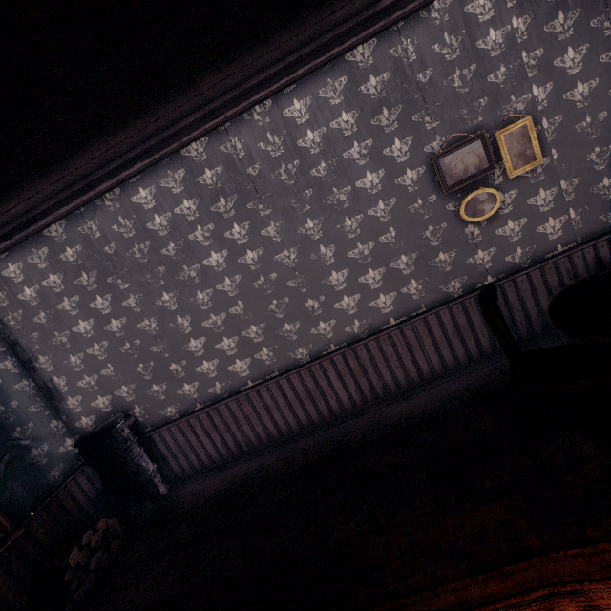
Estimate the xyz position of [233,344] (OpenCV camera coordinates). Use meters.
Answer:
(-0.92, 0.49, 3.91)

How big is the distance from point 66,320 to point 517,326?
5.63 meters

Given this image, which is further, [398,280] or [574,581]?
[398,280]

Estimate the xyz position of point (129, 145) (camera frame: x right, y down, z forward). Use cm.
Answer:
(-187, -170, 325)

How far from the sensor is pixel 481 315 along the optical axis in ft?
11.9

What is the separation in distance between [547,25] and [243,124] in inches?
124

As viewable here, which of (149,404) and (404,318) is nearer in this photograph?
(404,318)

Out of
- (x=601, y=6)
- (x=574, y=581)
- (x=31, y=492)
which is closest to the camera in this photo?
(x=574, y=581)

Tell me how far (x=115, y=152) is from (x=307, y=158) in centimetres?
205

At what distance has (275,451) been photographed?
13.1 feet

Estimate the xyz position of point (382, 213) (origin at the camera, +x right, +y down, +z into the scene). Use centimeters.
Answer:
(87, -104, 346)

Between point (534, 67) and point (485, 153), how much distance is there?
890 millimetres

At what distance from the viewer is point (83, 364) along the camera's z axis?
4086 mm

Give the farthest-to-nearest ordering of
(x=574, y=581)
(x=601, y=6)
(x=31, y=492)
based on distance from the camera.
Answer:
(x=31, y=492) > (x=601, y=6) > (x=574, y=581)

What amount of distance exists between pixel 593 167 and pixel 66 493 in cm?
729

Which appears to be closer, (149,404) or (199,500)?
(199,500)

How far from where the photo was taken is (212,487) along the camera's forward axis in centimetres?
388

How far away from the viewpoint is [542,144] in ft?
10.6

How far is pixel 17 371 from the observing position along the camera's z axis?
13.3 feet

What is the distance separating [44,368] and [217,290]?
268 cm

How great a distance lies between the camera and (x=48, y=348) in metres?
4.06

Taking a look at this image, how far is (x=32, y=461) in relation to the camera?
3.78 metres

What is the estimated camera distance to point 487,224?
3.43m
